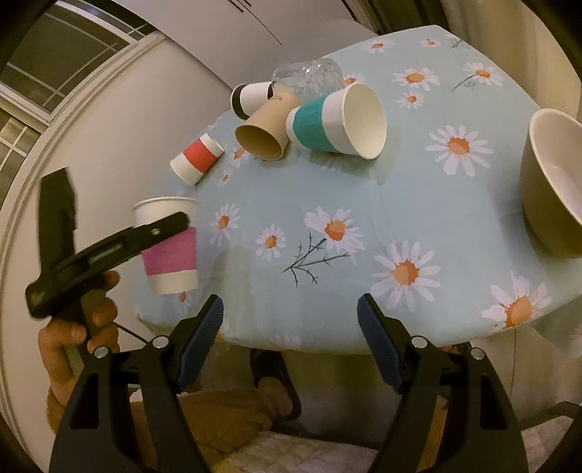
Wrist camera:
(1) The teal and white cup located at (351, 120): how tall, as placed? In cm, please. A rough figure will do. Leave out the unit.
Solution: 7
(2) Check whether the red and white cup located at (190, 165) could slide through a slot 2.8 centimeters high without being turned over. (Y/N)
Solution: N.
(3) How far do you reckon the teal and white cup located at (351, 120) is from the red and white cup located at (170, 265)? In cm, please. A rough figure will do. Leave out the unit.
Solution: 21
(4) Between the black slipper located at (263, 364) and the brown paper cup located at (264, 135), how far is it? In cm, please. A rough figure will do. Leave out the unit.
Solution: 62
